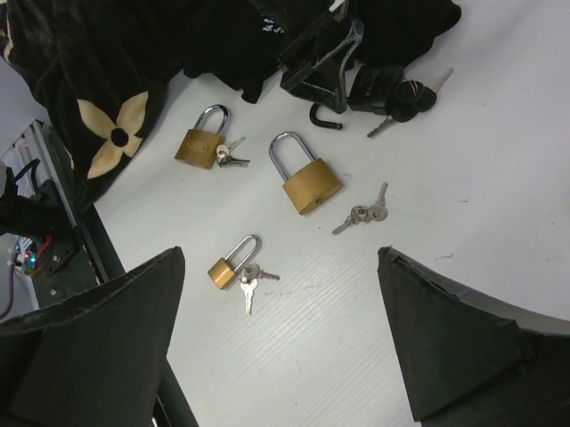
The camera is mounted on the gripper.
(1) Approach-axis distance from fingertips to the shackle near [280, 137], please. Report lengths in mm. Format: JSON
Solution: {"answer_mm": 282}
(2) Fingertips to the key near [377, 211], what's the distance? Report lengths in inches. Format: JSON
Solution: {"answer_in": 9}
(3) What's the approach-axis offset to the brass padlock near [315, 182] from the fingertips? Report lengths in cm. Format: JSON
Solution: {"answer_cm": 19}
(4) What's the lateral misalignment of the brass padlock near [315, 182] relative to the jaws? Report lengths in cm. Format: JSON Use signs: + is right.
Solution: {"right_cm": 4}
